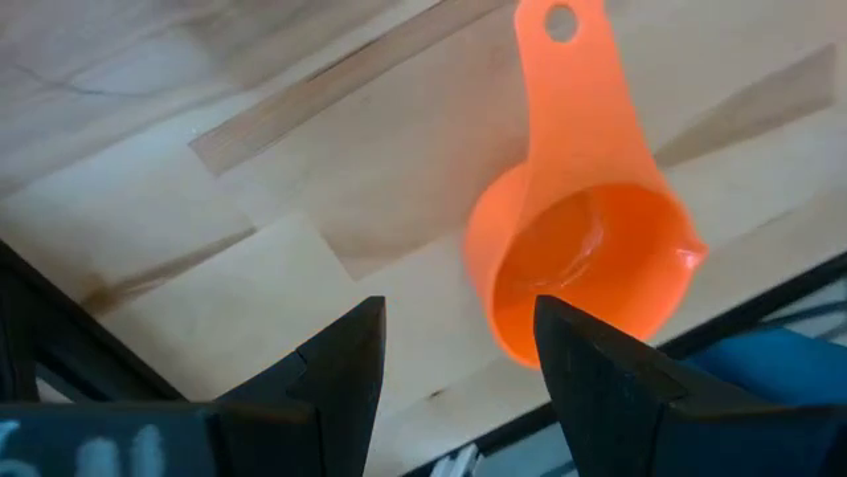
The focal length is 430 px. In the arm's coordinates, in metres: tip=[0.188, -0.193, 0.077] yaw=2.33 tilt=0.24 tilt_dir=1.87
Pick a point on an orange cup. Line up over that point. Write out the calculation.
Orange cup: pixel (580, 237)
Going straight down, the gripper lands at: (406, 197)
Error right in the image ≈ 0.080 m
Error up in the image ≈ -0.021 m
Image right, in the arm's axes = (cos(yaw), sin(yaw)) = (cos(2.33), sin(2.33)) = (-0.688, 0.725)
Image up, in the arm's axes = (-sin(yaw), cos(yaw)) = (-0.725, -0.688)
Move = error right × image right + error up × image up = 0.080 × (-0.688, 0.725) + (-0.021) × (-0.725, -0.688) = (-0.040, 0.072) m
Goal = tip + move = (0.188, -0.193) + (-0.040, 0.072) = (0.148, -0.121) m
Length of the move = √((-0.040)² + 0.072²) = 0.082 m
Already lined up (within 0.02 m)? 0.082 ≥ 0.02, so no
